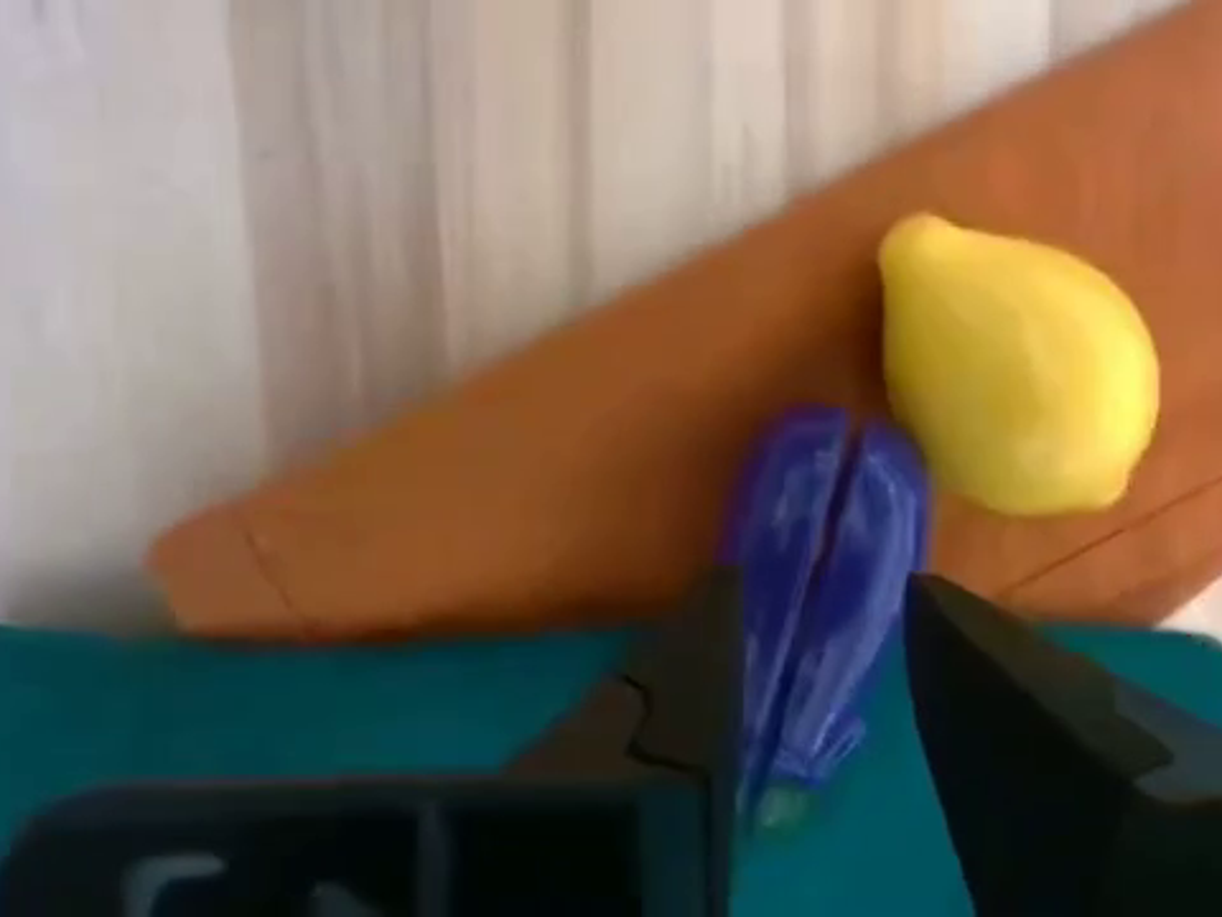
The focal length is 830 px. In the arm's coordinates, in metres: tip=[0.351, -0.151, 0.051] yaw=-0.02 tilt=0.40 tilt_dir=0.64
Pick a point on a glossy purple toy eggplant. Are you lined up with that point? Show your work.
Glossy purple toy eggplant: at (826, 538)
Spot straight below the gripper: (763, 572)
Gap right in the image ≈ 0.010 m
Gap up in the image ≈ 0.004 m
Image right, in the arm's axes = (cos(yaw), sin(yaw)) = (cos(-0.02), sin(-0.02)) = (1.000, -0.020)
Image up, in the arm's axes = (-sin(yaw), cos(yaw)) = (0.020, 1.000)
Move = gap right · image right + gap up · image up = 0.010 · (1.000, -0.020) + 0.004 · (0.020, 1.000) = (0.010, 0.004) m
New position = tip + move = (0.351, -0.151) + (0.010, 0.004) = (0.361, -0.147) m
Distance to move = √(0.010² + 0.004²) = 0.011 m
Lined up (within 0.02 m)? 0.011 < 0.02, so yes
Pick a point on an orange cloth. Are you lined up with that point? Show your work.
Orange cloth: at (515, 513)
Spot straight below the gripper: (763, 572)
Gap right in the image ≈ -0.036 m
Gap up in the image ≈ 0.007 m
Image right, in the arm's axes = (cos(yaw), sin(yaw)) = (cos(-0.02), sin(-0.02)) = (1.000, -0.020)
Image up, in the arm's axes = (-sin(yaw), cos(yaw)) = (0.020, 1.000)
Move = gap right · image right + gap up · image up = -0.036 · (1.000, -0.020) + 0.007 · (0.020, 1.000) = (-0.036, 0.008) m
New position = tip + move = (0.351, -0.151) + (-0.036, 0.008) = (0.315, -0.143) m
Distance to move = √((-0.036)² + 0.008²) = 0.037 m
Lined up (within 0.02 m)? 0.037 ≥ 0.02, so no
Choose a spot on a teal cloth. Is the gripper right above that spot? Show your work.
Teal cloth: at (67, 711)
Spot straight below the gripper: (763, 572)
Gap right in the image ≈ -0.096 m
Gap up in the image ≈ -0.016 m
Image right, in the arm's axes = (cos(yaw), sin(yaw)) = (cos(-0.02), sin(-0.02)) = (1.000, -0.020)
Image up, in the arm's axes = (-sin(yaw), cos(yaw)) = (0.020, 1.000)
Move = gap right · image right + gap up · image up = -0.096 · (1.000, -0.020) + (-0.016) · (0.020, 1.000) = (-0.096, -0.014) m
New position = tip + move = (0.351, -0.151) + (-0.096, -0.014) = (0.255, -0.165) m
Distance to move = √((-0.096)² + (-0.014)²) = 0.097 m
Lined up (within 0.02 m)? 0.097 ≥ 0.02, so no
